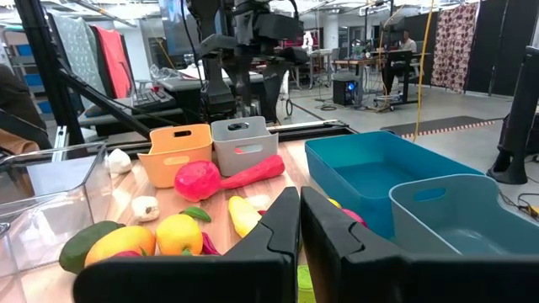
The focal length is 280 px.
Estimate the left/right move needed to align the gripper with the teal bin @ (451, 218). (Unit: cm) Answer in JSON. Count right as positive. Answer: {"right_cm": 22.2}
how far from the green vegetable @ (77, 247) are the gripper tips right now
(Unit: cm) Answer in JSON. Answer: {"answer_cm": 32.6}
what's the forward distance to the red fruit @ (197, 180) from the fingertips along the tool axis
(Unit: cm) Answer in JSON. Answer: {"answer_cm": 32.7}
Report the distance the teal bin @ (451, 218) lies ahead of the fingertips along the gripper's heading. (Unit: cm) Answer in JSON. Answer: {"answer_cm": 21.0}
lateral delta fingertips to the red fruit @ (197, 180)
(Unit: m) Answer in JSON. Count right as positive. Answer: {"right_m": -0.141}
